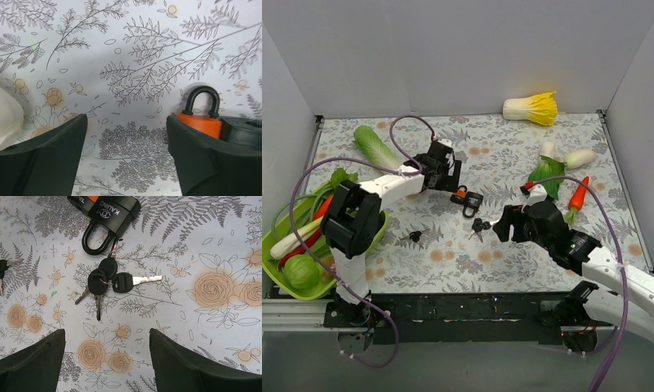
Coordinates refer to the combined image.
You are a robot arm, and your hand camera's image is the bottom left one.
how far do the fingers have to go forward to get to the black padlock @ (112,211)
1) 0.170 metres
2) 0.108 metres
1
Give me the side offset to the black padlock @ (112,211), measured from the fingertips.
Right: 0.006 metres
